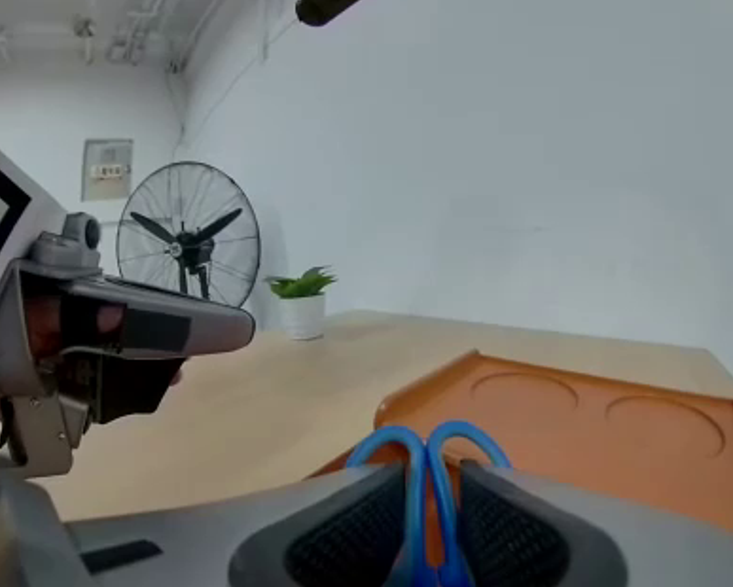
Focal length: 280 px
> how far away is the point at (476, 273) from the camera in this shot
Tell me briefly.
Its depth is about 0.666 meters.
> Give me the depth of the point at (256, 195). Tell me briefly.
Its depth is about 1.437 meters.
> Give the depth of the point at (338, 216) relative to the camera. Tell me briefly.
Around 1.011 meters.
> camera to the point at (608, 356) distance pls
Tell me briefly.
It's about 0.369 meters away.
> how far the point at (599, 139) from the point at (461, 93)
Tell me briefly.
Just about 0.363 meters.
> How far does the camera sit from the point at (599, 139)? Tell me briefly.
About 0.426 meters from the camera.
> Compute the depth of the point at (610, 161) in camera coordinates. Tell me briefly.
Around 0.417 meters.
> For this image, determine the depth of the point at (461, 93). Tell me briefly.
About 0.635 meters.
